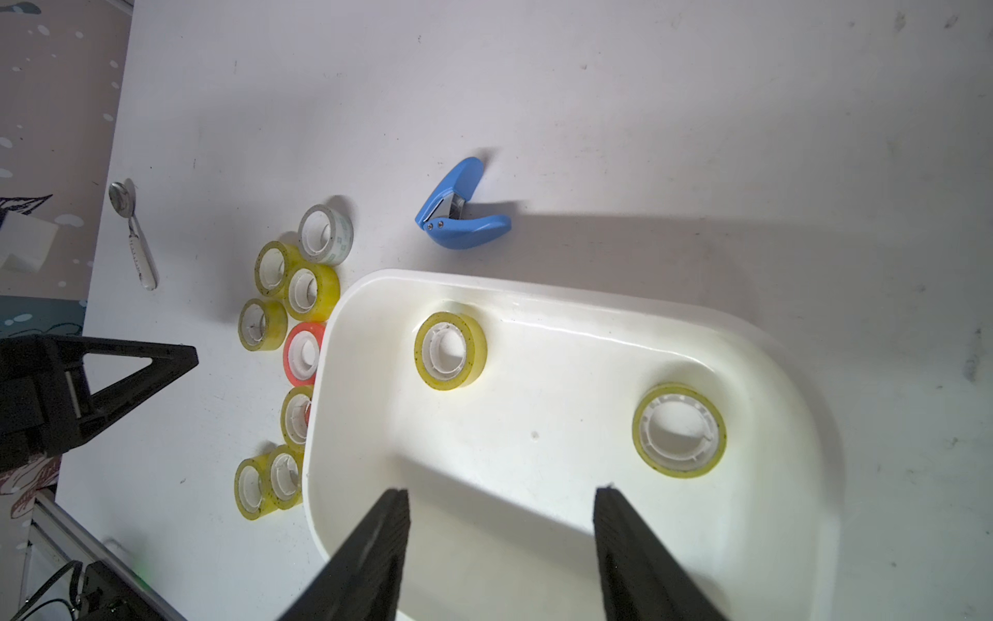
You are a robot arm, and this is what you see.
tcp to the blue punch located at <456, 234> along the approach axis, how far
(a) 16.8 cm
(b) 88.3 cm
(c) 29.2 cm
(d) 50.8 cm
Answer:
(a)
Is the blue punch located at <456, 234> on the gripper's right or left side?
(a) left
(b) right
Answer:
(a)
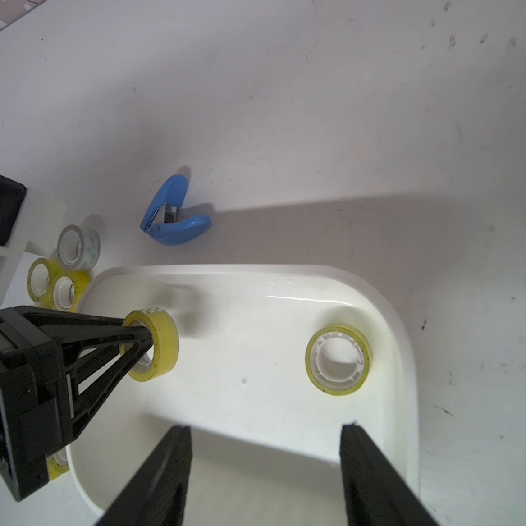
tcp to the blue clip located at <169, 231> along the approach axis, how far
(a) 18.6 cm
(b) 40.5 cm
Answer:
(a)
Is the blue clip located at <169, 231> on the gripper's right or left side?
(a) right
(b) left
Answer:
(b)
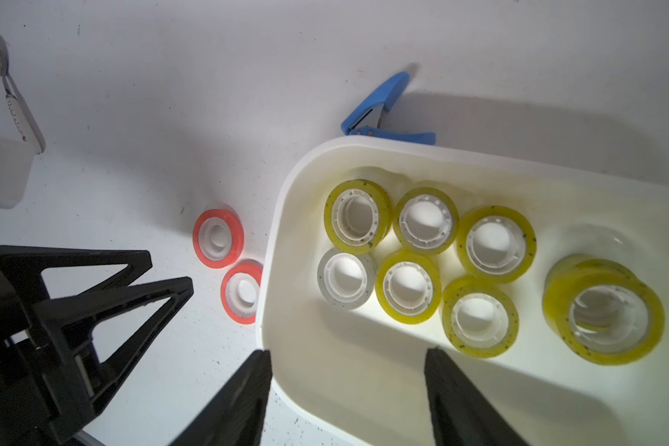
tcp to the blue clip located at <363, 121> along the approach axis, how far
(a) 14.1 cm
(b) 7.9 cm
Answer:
(a)
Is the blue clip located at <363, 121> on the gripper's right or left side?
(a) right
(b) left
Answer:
(a)
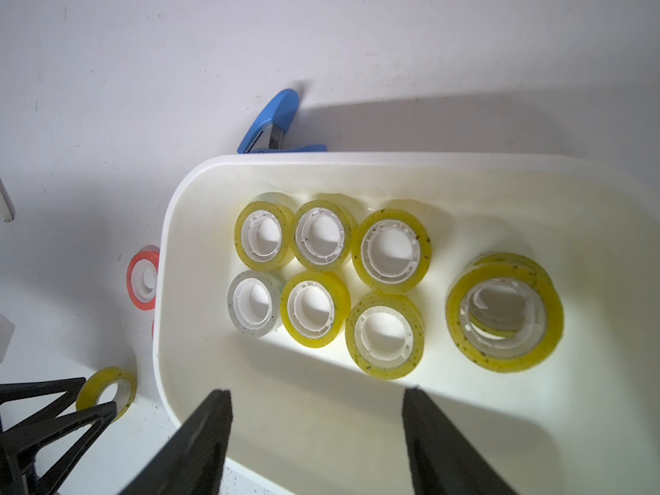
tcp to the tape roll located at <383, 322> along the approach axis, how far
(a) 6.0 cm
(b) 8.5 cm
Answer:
(b)
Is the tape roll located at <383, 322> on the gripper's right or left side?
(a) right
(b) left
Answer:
(a)
